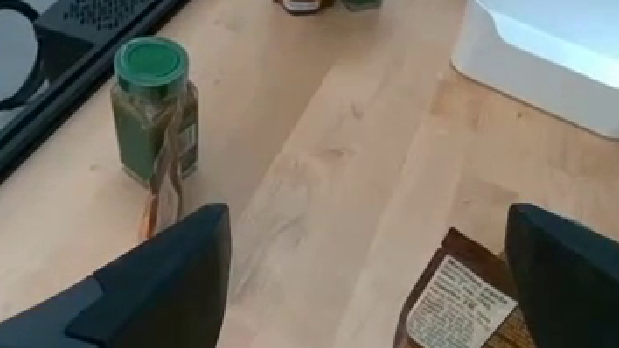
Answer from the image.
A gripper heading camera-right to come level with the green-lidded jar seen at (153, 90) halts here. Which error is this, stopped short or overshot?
overshot
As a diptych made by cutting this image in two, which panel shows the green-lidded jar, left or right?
left
